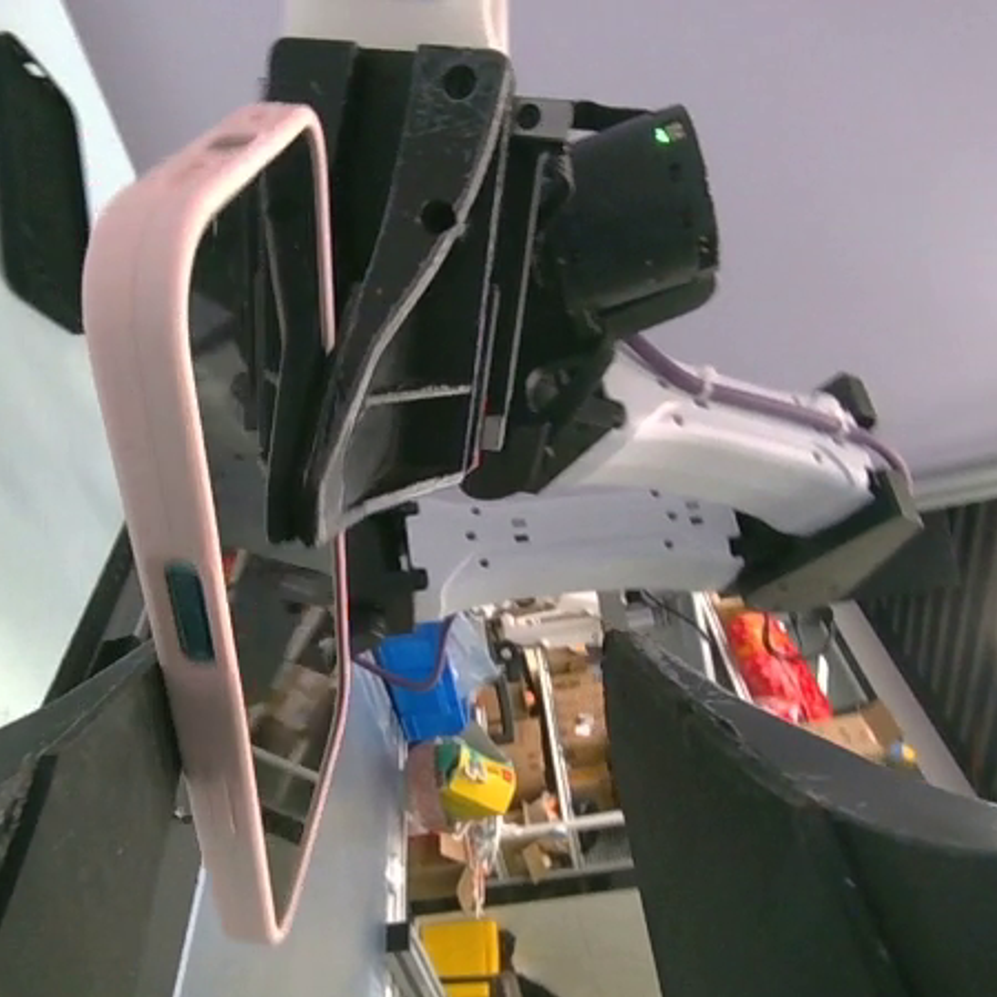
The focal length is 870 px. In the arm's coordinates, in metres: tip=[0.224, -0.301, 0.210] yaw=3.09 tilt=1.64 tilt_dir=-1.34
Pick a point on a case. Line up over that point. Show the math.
Case: at (153, 444)
Where the gripper would land: left of the image
Gap right in the image ≈ -0.055 m, after correcting for the viewing angle (in raw pixels, the point is right of the landing spot)
Gap up in the image ≈ -0.023 m
Image right, in the arm's axes = (cos(yaw), sin(yaw)) = (cos(3.09), sin(3.09)) = (-0.999, 0.052)
Image up, in the arm's axes = (-sin(yaw), cos(yaw)) = (-0.052, -0.999)
Move = gap right × image right + gap up × image up = -0.055 × (-0.999, 0.052) + (-0.023) × (-0.052, -0.999) = (0.056, 0.020) m
New position = tip + move = (0.224, -0.301) + (0.056, 0.020) = (0.280, -0.281) m
Distance to move = √(0.056² + 0.020²) = 0.059 m
Lined up before the move (within 0.02 m)? 0.059 ≥ 0.02, so no
